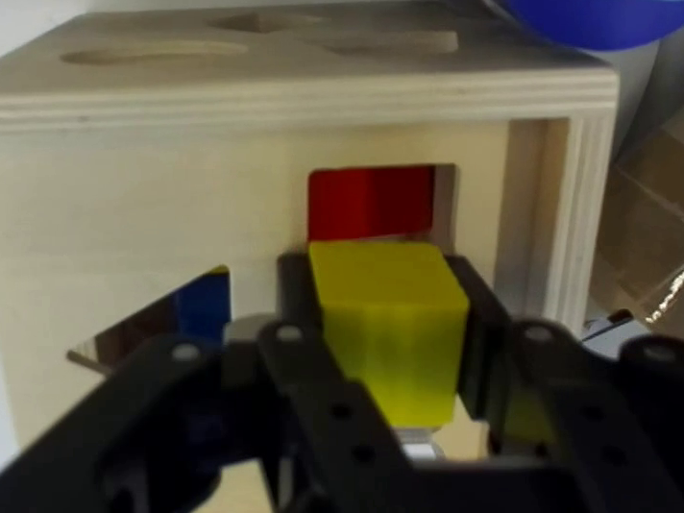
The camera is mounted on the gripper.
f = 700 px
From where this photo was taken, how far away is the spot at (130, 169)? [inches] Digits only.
6.0
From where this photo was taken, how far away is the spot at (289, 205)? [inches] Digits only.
6.4
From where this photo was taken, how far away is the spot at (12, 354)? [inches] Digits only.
6.7
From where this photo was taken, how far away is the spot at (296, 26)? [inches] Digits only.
8.5
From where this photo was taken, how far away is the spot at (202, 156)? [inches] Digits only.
6.0
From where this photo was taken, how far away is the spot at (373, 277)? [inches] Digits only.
6.0
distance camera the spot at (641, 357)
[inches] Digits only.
5.0
